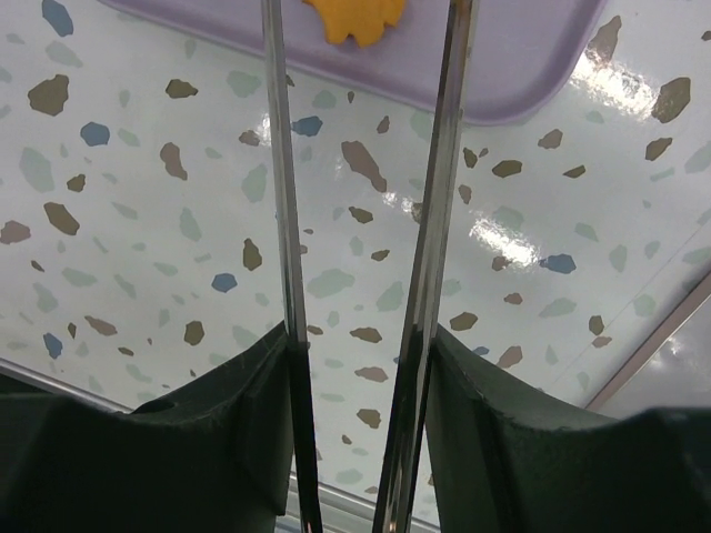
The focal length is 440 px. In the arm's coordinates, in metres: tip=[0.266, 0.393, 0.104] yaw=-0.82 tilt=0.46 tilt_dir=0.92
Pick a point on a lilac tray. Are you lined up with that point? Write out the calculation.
Lilac tray: at (529, 41)
Where the gripper would land: (376, 236)
Error right in the picture ≈ 0.064 m
Error up in the picture ≈ 0.091 m
Picture right, in the arm's axes = (cos(yaw), sin(yaw)) = (cos(-0.82), sin(-0.82)) = (0.682, -0.731)
Picture up, in the arm's axes = (-sin(yaw), cos(yaw)) = (0.731, 0.682)
Move = error right × picture right + error up × picture up = 0.064 × (0.682, -0.731) + 0.091 × (0.731, 0.682) = (0.110, 0.015) m
New position = tip + move = (0.266, 0.393) + (0.110, 0.015) = (0.376, 0.408) m
Length of the move = √(0.110² + 0.015²) = 0.111 m
Lined up (within 0.02 m)? 0.111 ≥ 0.02, so no
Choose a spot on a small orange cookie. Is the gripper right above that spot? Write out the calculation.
Small orange cookie: at (361, 19)
Where the gripper would land: (376, 236)
Error right in the picture ≈ -0.006 m
Error up in the picture ≈ 0.098 m
Picture right, in the arm's axes = (cos(yaw), sin(yaw)) = (cos(-0.82), sin(-0.82)) = (0.682, -0.731)
Picture up, in the arm's axes = (-sin(yaw), cos(yaw)) = (0.731, 0.682)
Move = error right × picture right + error up × picture up = -0.006 × (0.682, -0.731) + 0.098 × (0.731, 0.682) = (0.068, 0.071) m
New position = tip + move = (0.266, 0.393) + (0.068, 0.071) = (0.334, 0.464) m
Length of the move = √(0.068² + 0.071²) = 0.098 m
Lined up (within 0.02 m)? 0.098 ≥ 0.02, so no
